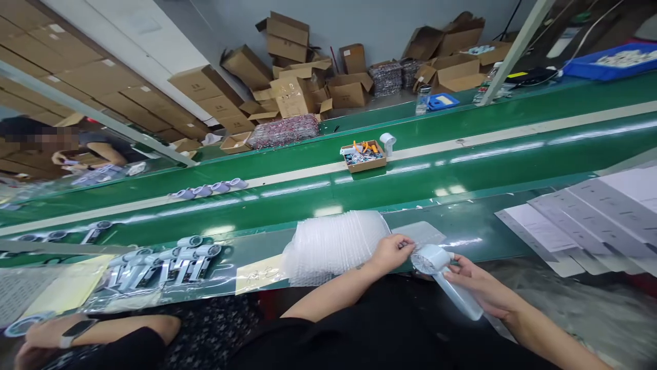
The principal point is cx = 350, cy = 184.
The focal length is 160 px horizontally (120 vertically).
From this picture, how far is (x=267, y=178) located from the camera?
0.900m

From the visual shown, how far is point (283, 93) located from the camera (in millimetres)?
1942

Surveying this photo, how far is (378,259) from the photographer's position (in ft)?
1.128

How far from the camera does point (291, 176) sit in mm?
885

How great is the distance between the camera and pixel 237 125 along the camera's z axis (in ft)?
9.095

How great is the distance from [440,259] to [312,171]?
0.762 metres

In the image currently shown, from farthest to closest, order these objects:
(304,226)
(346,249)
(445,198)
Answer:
(445,198), (304,226), (346,249)

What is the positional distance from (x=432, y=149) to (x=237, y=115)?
310.1 centimetres

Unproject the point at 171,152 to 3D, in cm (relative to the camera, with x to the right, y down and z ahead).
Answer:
(-121.0, -28.9, 108.7)

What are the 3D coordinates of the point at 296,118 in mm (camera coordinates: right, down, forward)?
(-384, -619, 1146)

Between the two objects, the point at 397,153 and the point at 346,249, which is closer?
the point at 346,249

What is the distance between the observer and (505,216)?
548 millimetres

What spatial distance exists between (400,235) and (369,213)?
0.242m

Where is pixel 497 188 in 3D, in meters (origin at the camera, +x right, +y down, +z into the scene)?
(0.608, 0.022, 0.667)

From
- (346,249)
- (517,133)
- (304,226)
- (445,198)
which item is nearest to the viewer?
(346,249)

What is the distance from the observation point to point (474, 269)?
32.0 centimetres

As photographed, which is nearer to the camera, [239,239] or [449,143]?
[239,239]

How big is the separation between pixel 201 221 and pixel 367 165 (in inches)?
40.58

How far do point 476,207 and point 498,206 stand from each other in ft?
0.256

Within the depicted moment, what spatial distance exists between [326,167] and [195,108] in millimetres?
3220

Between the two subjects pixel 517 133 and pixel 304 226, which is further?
pixel 517 133

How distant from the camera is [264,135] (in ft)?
3.568

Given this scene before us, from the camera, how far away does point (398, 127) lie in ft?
3.830
